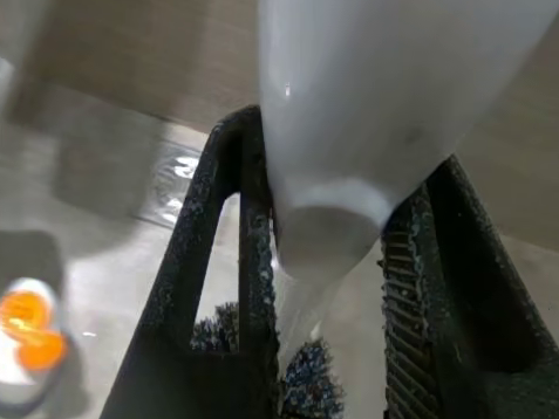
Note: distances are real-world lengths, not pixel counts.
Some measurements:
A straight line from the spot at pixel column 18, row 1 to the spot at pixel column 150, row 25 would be 36.7 cm long.
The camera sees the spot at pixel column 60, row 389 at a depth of 72.5 cm.
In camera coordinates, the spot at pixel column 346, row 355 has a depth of 80.9 cm.
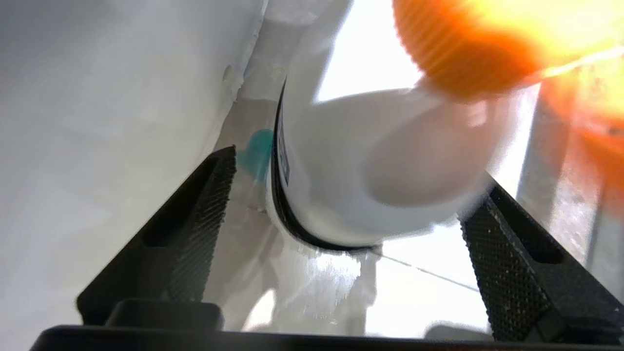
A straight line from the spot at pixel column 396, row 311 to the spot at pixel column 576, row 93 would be 28.0 cm long.
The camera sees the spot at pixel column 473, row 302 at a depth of 30.1 cm.
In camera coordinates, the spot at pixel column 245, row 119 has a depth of 30.6 cm.
